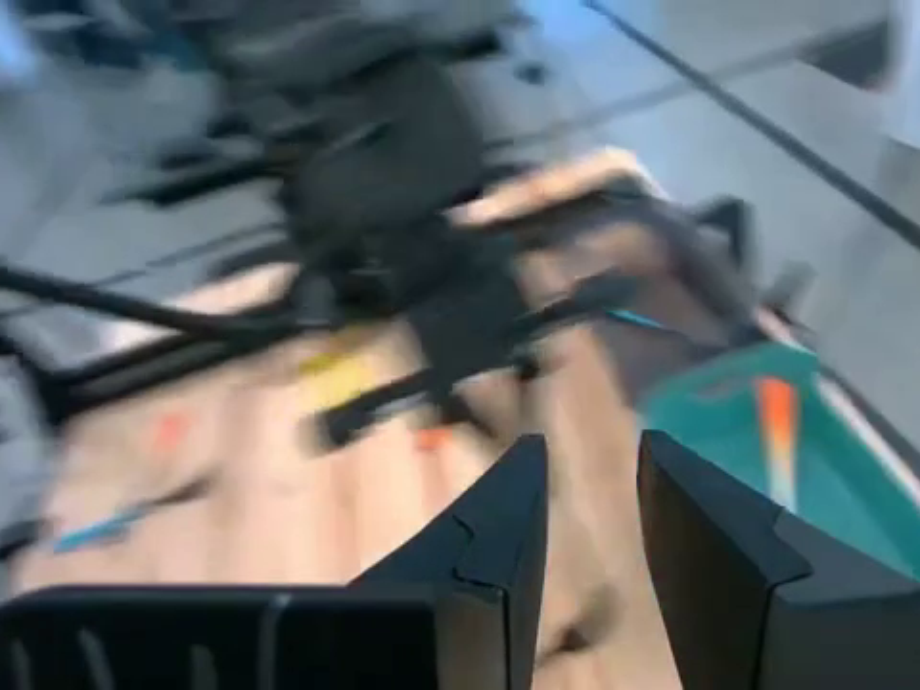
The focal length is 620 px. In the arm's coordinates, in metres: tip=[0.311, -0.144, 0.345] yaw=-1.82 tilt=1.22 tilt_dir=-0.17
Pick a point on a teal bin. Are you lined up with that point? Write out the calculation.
Teal bin: pixel (857, 505)
Where the gripper would land if lowered vertically: below the image
Error right in the image ≈ 0.154 m
Error up in the image ≈ 0.190 m
Image right, in the arm's axes = (cos(yaw), sin(yaw)) = (cos(-1.82), sin(-1.82)) = (-0.247, -0.969)
Image up, in the arm's axes = (-sin(yaw), cos(yaw)) = (0.969, -0.247)
Move = error right · image right + error up · image up = 0.154 · (-0.247, -0.969) + 0.190 · (0.969, -0.247) = (0.146, -0.196) m
New position = tip + move = (0.311, -0.144) + (0.146, -0.196) = (0.457, -0.340) m
Distance to move = √(0.146² + (-0.196)²) = 0.244 m
Lined up (within 0.02 m)? 0.244 ≥ 0.02, so no
